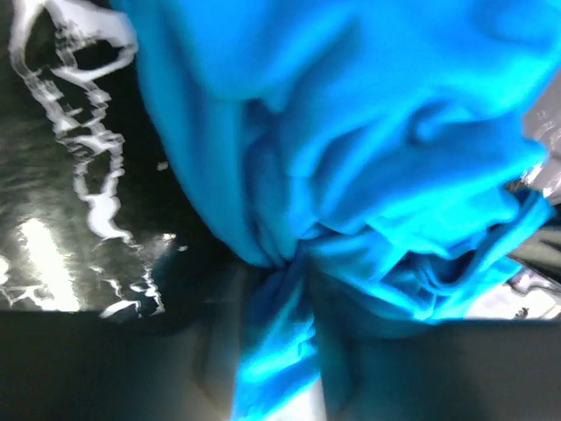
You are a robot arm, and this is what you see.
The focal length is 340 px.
Find the distance between the surface at column 153, row 191 and the camera.
~10.8 centimetres
How far is the surface at column 371, row 403 located from the surface at column 458, row 290?
~15.2 centimetres
For the log: distance between the surface at column 153, row 191 and the surface at column 479, row 327?
~9.7 centimetres
